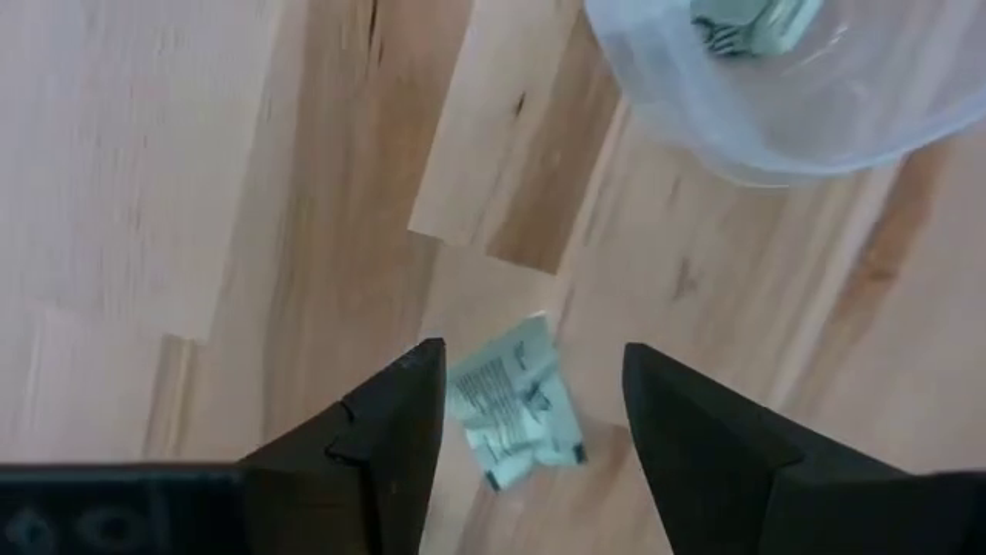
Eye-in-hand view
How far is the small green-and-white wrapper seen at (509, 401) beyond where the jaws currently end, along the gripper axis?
39 mm
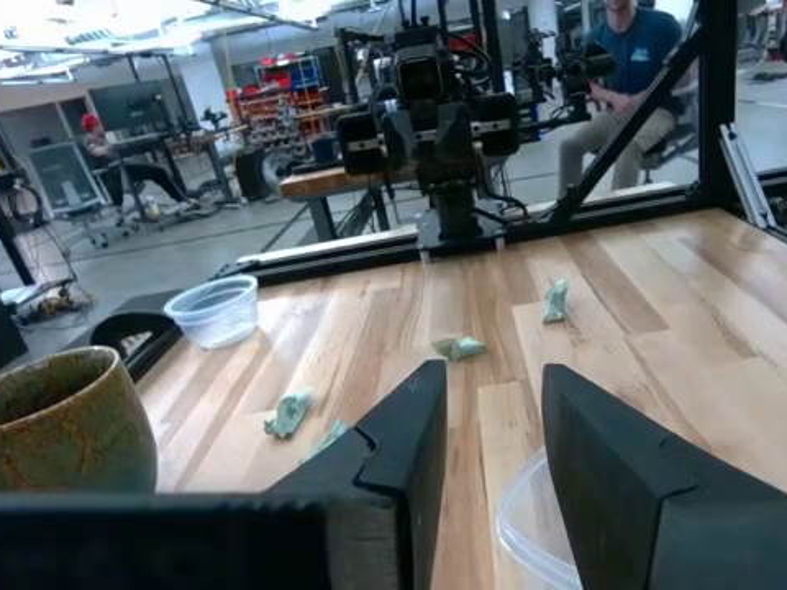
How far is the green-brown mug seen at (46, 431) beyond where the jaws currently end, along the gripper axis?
152 mm
